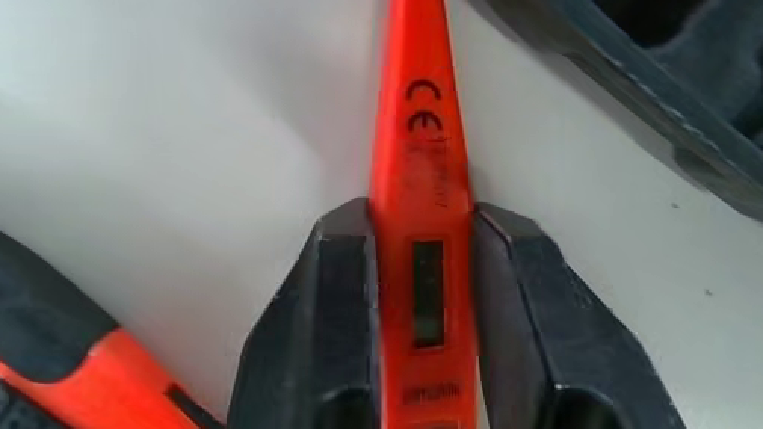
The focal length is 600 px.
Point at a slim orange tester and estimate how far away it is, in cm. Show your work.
Location: (420, 203)
Opposite edges: (371, 181), (469, 178)
Apparent span = √((469 − 371)² + (181 − 178)²) = 98 px
Physical span ≈ 1.5 cm
Distance from the camera = focal length × physical span / apparent span = 600 × 1.5 / 98 = 9.2 cm
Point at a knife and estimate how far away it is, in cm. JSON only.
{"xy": [24, 428], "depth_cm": 8.7}
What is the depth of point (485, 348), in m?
0.088
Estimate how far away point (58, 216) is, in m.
0.097
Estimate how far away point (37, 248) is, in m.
0.097
